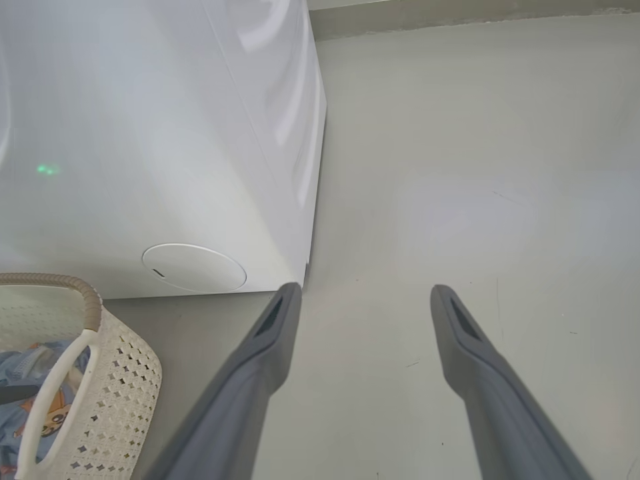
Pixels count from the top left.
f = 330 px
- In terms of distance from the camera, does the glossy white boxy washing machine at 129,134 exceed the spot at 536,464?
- Yes.
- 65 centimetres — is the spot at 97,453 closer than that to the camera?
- Yes.
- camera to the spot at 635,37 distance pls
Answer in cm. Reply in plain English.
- Roughly 61 centimetres from the viewpoint.
